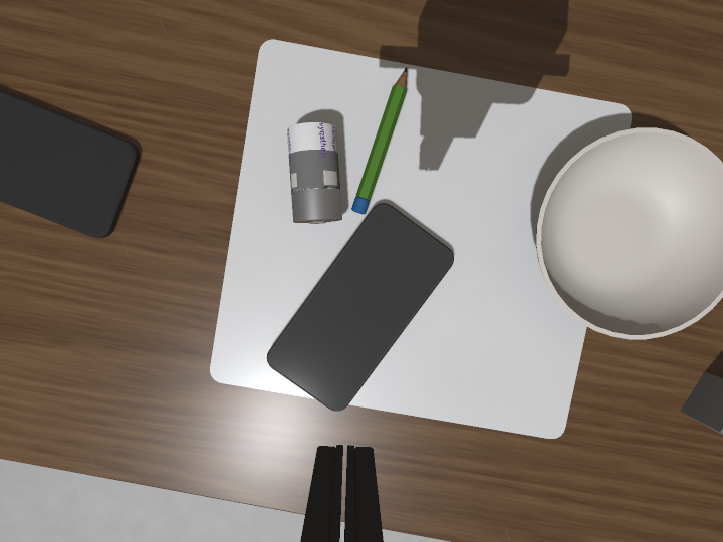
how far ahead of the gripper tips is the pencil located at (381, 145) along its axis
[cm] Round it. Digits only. 19
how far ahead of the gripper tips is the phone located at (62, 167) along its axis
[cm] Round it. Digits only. 20
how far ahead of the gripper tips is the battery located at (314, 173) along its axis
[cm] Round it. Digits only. 17
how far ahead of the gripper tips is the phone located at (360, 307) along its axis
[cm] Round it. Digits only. 20
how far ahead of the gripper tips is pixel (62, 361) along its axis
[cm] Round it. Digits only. 21
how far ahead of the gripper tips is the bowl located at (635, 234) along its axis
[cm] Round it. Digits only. 20
